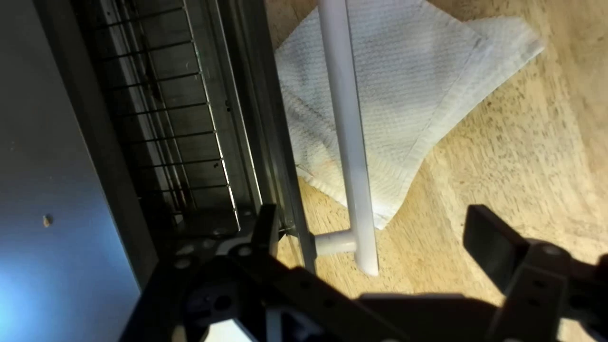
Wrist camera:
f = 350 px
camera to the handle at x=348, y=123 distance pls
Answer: Looking through the camera, the handle at x=348, y=123 is about 183 mm away.
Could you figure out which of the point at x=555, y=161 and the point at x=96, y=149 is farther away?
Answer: Of the two, the point at x=555, y=161 and the point at x=96, y=149, the farther is the point at x=555, y=161.
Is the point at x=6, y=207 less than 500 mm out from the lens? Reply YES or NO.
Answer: YES
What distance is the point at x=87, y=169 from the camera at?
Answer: The distance from the camera to the point at x=87, y=169 is 191 mm.
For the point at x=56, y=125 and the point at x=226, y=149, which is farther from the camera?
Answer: In this photo, of the point at x=56, y=125 and the point at x=226, y=149, the more distant one is the point at x=226, y=149.
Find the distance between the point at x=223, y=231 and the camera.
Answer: The point at x=223, y=231 appears at a camera distance of 337 mm.
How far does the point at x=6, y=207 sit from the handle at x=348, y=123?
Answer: The straight-line distance between the handle at x=348, y=123 and the point at x=6, y=207 is 209 mm.
